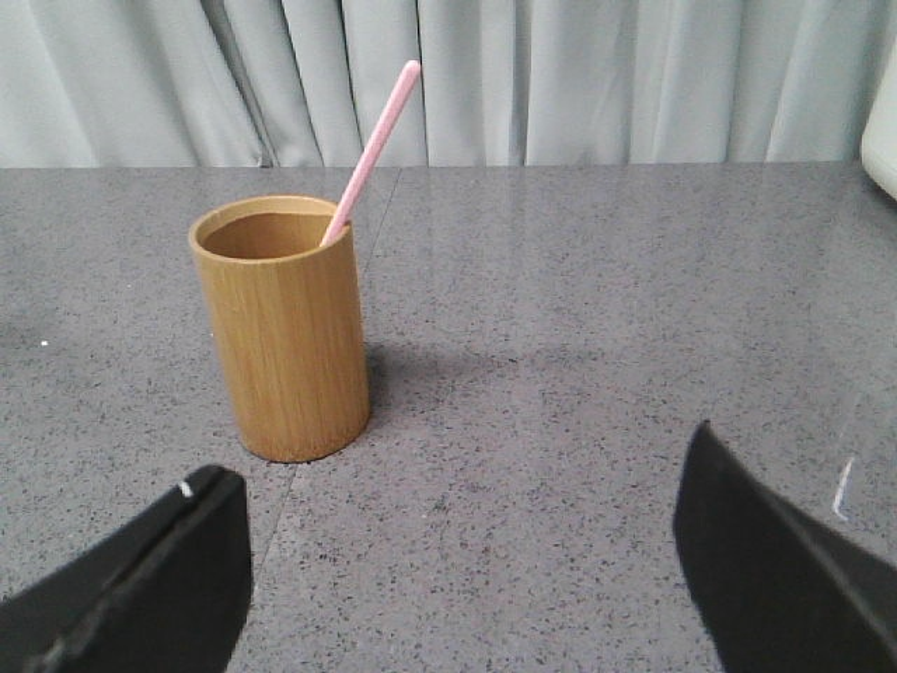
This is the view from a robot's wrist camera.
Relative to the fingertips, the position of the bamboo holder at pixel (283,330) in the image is higher.
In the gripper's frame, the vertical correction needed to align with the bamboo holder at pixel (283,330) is 5.5 cm down.
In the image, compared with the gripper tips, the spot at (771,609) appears lower.
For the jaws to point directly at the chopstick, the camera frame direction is up.
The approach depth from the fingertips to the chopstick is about 24.4 cm.
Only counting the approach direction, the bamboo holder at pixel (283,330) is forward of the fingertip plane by 22.4 cm.
